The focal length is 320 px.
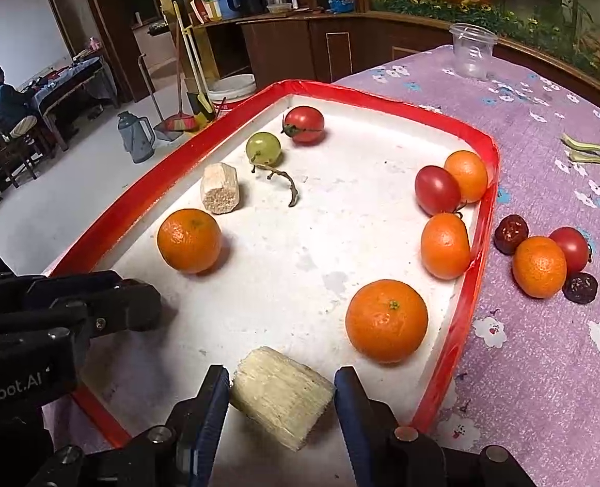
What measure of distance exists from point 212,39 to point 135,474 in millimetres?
2183

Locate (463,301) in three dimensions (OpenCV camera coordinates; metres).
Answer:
(0.079, 0.025, 0.137)

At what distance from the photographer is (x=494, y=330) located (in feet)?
0.459

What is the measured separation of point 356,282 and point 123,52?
3.789 meters

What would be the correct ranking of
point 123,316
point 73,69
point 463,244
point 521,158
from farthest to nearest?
point 73,69 > point 521,158 > point 463,244 > point 123,316

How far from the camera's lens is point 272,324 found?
5.95 inches

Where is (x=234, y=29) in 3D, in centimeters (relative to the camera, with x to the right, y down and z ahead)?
(-39.4, -143.9, 171.8)

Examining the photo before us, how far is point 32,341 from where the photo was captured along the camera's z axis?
57mm

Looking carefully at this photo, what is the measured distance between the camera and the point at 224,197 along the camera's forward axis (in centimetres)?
19.6

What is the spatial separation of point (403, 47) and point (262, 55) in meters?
0.708

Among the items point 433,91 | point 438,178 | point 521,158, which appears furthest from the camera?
point 433,91

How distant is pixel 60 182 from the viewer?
2.049 meters

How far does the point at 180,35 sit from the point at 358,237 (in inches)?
85.79

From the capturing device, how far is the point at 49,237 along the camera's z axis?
156.9 centimetres

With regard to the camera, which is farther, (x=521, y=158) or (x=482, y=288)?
(x=521, y=158)

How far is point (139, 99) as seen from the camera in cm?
305.4

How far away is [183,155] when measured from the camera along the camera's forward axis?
21.7 cm

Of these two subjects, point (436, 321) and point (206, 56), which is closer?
point (436, 321)

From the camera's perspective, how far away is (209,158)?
0.239m

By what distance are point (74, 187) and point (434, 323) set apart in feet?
8.342

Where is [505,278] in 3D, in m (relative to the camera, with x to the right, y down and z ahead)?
(0.124, 0.016, 0.162)

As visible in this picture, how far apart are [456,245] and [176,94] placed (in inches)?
130.36

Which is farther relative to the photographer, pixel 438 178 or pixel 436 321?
pixel 438 178
